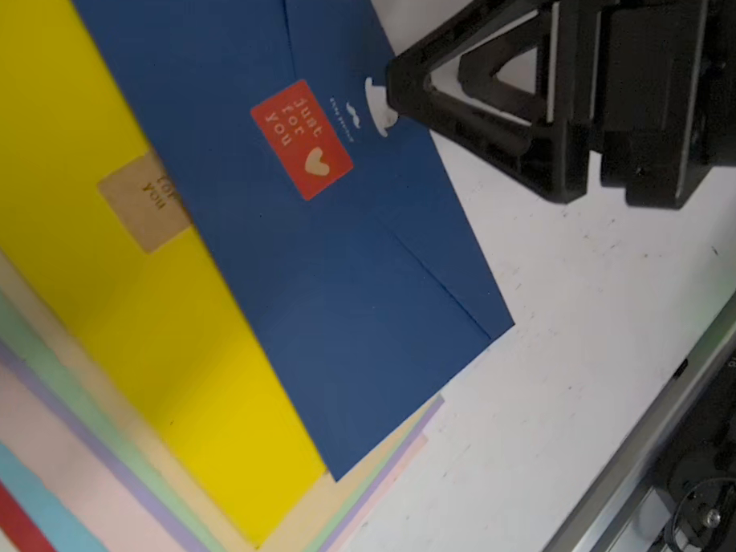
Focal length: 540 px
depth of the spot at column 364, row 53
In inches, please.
Estimated at 8.9in.
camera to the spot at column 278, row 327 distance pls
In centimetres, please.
That's 20.9cm.
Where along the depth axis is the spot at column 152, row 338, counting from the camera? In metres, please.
Roughly 0.192m.
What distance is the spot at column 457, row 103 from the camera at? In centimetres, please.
The spot at column 457, row 103 sits about 19.0cm away.
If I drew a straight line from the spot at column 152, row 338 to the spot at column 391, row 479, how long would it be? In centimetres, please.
I'd say 11.1cm.
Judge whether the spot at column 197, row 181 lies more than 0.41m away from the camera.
No
